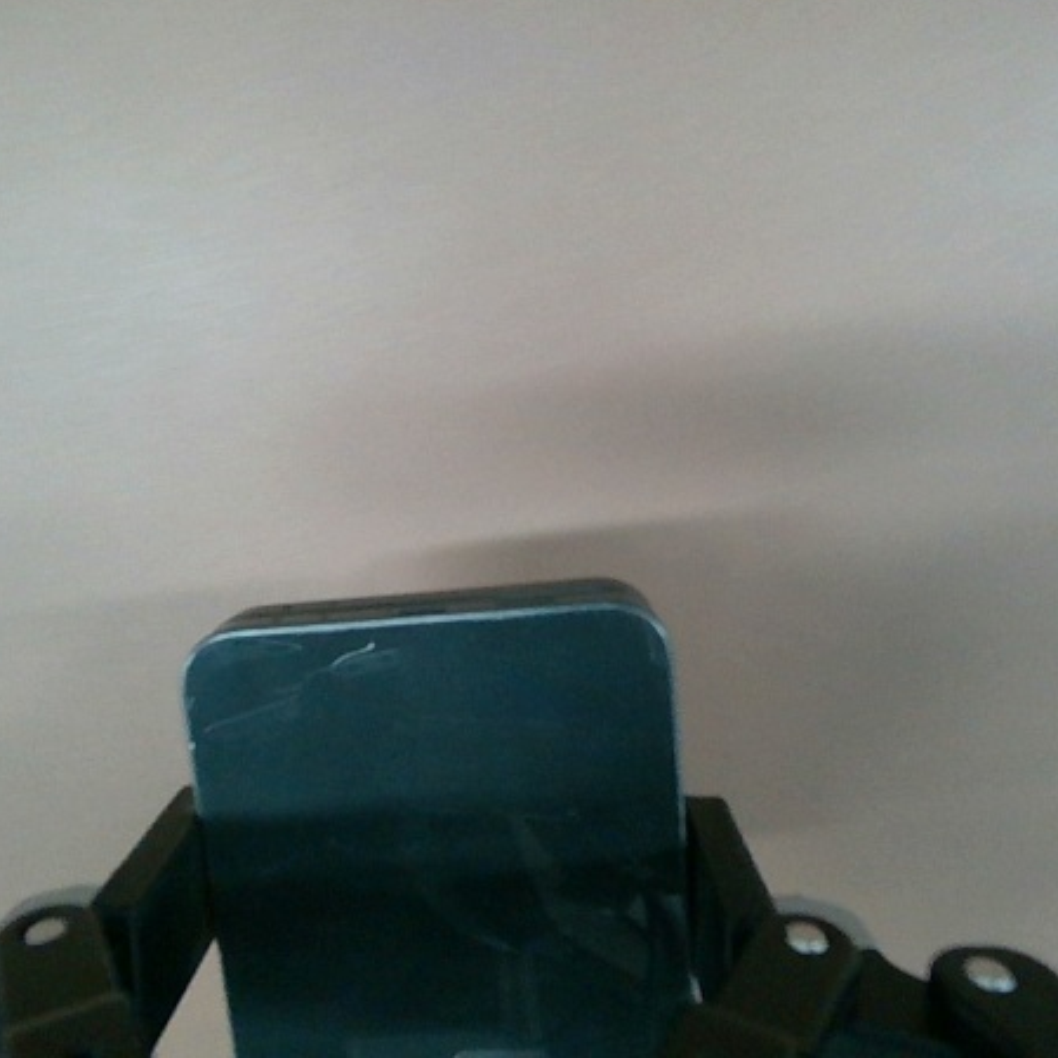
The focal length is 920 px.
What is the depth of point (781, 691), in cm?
23.7
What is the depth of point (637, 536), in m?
0.23
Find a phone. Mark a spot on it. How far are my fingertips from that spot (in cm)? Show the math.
Where the fingertips would meet: pixel (461, 828), depth ≈ 16.4 cm
Phone: pixel (439, 797), depth ≈ 13.5 cm
Forward = object depth - fingertip depth = 13.5 - 16.4 = -2.9 cm
Right of the fingertips ≈ -0.1 cm
Down from the fingertips ≈ -1.5 cm
Straight-line distance = √(forward² + right² + down²) = √((-2.9)² + (-0.1)² + (-1.5)²) = 3.3 cm
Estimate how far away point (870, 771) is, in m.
0.24
